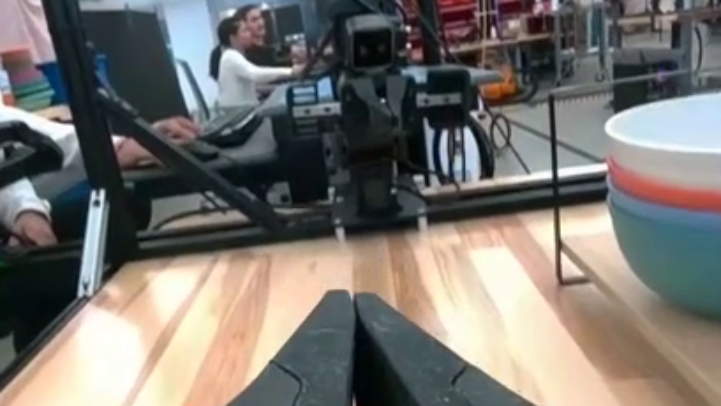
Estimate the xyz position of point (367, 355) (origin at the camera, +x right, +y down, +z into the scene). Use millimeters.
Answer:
(1, 23, 86)

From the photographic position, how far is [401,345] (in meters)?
0.08

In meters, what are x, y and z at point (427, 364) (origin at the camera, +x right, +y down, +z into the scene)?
(0.008, 0.021, 0.075)

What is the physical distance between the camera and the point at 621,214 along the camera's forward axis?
400 millimetres

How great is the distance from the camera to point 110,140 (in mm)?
749

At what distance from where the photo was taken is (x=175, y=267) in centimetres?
72.7

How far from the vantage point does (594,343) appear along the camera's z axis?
457 millimetres

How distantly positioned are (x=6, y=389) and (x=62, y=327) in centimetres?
11.4

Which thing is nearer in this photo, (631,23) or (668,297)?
(668,297)

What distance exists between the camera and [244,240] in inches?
30.73

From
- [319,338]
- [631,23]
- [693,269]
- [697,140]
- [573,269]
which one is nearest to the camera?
[319,338]

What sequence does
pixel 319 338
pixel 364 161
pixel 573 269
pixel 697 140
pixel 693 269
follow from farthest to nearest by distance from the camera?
1. pixel 364 161
2. pixel 573 269
3. pixel 697 140
4. pixel 693 269
5. pixel 319 338

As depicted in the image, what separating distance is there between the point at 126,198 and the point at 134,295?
0.580ft

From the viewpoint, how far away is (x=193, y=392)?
17.36 inches

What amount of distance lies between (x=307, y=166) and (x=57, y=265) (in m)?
0.50

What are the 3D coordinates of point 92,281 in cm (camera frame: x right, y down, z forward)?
(-33.3, 9.8, 67.5)

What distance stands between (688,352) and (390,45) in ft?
1.27

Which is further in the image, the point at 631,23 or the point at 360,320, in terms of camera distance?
the point at 631,23

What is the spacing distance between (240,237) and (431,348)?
723 millimetres

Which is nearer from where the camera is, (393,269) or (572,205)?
(393,269)

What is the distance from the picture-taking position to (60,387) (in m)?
0.47

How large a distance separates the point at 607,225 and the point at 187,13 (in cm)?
426.1

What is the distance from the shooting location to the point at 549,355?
44.7 centimetres
